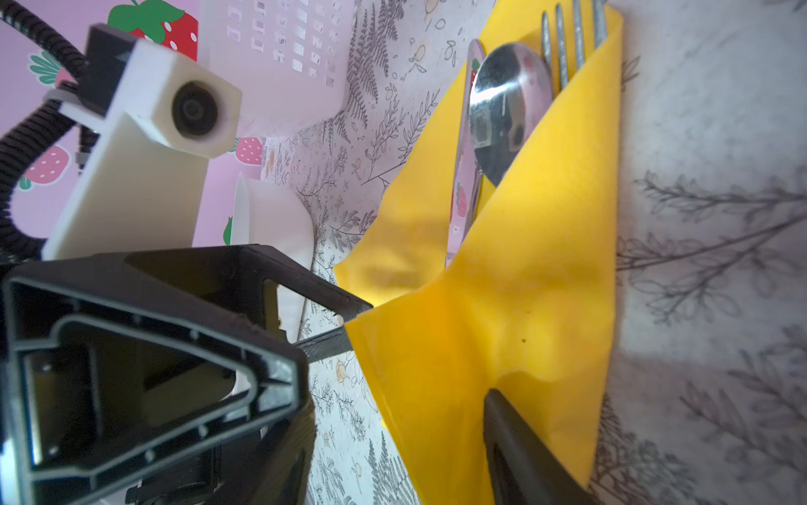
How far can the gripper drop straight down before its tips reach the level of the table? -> To bring its tips level with the table, the hand must descend 4.6 cm.
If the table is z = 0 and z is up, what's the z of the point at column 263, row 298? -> Relative to the table, the height of the point at column 263, row 298 is 7.4 cm.
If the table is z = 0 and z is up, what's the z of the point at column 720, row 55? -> Measured up from the table, the point at column 720, row 55 is at 0.0 cm.
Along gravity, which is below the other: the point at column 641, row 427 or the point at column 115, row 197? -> Of the point at column 641, row 427 and the point at column 115, row 197, the point at column 641, row 427 is lower.
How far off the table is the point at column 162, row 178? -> Relative to the table, the height of the point at column 162, row 178 is 11.5 cm.
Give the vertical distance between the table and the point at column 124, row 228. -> Measured up from the table, the point at column 124, row 228 is at 12.7 cm.
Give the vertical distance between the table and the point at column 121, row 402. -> Measured up from the table, the point at column 121, row 402 is at 11.9 cm.
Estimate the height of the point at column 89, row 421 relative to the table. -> Measured up from the table, the point at column 89, row 421 is at 12.6 cm.
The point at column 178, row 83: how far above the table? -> Relative to the table, the height of the point at column 178, row 83 is 11.0 cm.
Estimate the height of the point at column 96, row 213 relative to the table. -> The point at column 96, row 213 is 13.4 cm above the table.
